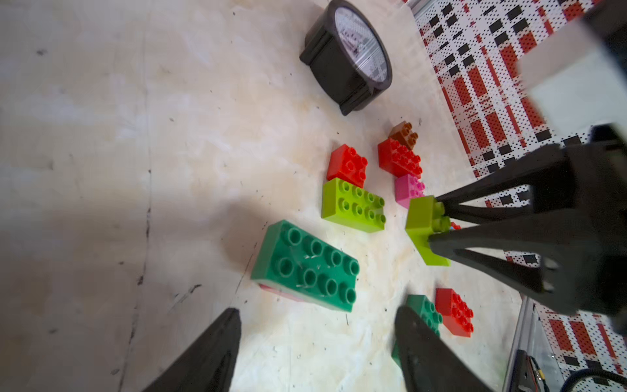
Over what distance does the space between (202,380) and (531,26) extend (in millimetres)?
741

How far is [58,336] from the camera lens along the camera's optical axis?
90 millimetres

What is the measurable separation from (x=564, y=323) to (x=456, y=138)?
47.1 centimetres

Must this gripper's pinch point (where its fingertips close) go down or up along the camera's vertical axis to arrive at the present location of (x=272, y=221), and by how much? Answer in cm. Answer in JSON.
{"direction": "up", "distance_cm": 3.1}

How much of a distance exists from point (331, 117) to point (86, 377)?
0.240 meters

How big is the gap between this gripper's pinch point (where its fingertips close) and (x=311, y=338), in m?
0.078

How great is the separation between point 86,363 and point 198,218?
72mm

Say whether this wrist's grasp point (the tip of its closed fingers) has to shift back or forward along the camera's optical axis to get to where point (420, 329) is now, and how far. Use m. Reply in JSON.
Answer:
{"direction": "back", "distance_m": 0.017}

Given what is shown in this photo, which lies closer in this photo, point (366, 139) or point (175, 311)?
point (175, 311)

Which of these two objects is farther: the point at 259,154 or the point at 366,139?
the point at 366,139

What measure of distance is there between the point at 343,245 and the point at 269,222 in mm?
75

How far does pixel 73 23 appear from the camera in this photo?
0.121 meters

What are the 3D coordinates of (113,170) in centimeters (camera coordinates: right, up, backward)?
(-10.6, 1.2, -11.5)

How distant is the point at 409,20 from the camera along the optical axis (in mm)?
525

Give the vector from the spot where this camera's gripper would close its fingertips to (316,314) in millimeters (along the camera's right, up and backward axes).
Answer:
(0, -34, -70)

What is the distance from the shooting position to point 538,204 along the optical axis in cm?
13.7

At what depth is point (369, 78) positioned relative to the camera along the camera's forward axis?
0.230 m

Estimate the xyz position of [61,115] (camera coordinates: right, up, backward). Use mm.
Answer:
(-125, 36, -108)

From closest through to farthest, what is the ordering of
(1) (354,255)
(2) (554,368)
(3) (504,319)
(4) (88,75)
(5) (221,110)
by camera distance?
(4) (88,75) → (5) (221,110) → (1) (354,255) → (3) (504,319) → (2) (554,368)

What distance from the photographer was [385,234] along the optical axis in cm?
24.4

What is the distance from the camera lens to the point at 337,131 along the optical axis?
0.241 metres

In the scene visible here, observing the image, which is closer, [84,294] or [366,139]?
[84,294]

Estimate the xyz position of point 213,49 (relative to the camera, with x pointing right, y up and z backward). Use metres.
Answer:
(-0.080, 0.105, -0.171)

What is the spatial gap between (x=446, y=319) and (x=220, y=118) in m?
0.307

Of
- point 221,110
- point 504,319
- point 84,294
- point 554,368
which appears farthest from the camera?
point 554,368

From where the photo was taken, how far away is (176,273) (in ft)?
0.392

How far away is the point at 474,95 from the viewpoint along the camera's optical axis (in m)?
0.557
